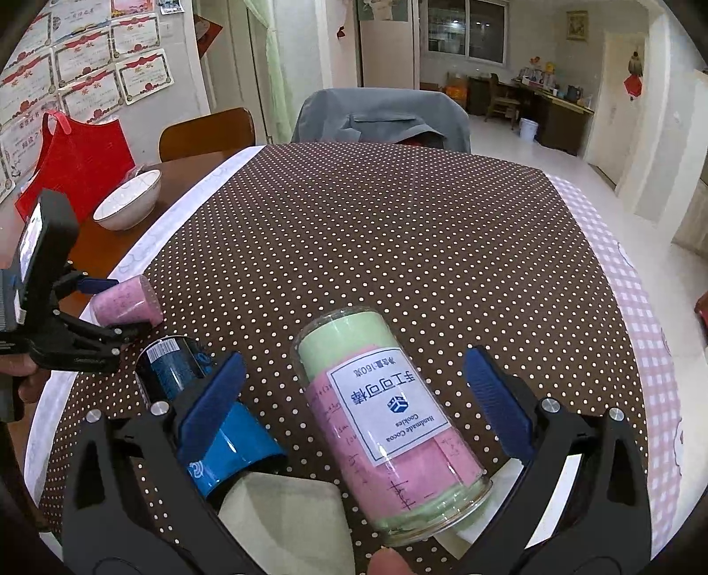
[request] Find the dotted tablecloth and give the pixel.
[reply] (398, 248)
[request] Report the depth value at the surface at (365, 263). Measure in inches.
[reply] 10.8
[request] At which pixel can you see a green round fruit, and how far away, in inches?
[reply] Green round fruit not visible.
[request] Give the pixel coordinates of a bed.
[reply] Bed not visible.
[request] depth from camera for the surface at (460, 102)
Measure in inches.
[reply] 139.4
